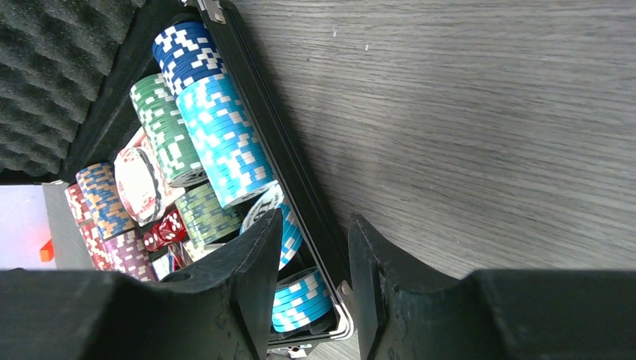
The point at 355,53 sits 16.6 cm from the camera.
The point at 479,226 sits 14.8 cm from the camera.
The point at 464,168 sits 14.7 cm from the camera.
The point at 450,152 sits 14.9 cm from the camera.
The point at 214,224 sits 19.7 cm from the camera.
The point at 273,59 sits 19.7 cm from the camera.
